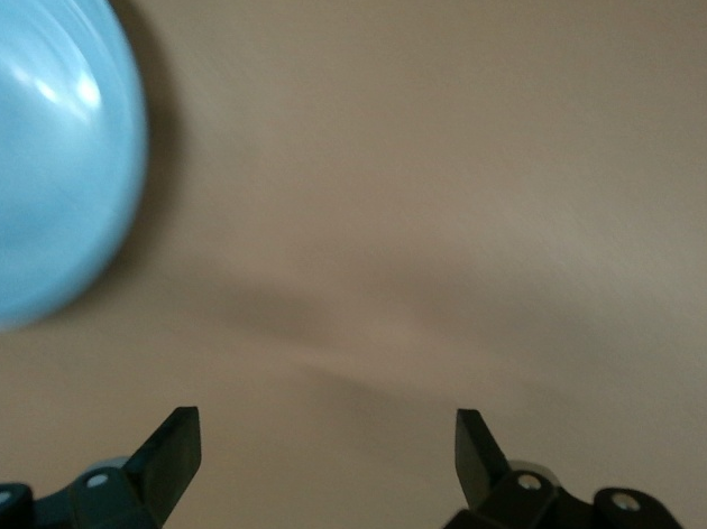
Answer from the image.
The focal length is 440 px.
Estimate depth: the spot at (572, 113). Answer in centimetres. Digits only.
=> 21.9
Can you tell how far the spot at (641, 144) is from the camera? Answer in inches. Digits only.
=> 8.7
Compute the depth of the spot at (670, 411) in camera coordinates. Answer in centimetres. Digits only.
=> 24.5
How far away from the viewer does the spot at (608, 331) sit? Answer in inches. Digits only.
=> 9.3
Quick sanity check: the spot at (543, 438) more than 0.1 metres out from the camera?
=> Yes
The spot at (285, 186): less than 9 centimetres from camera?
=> No
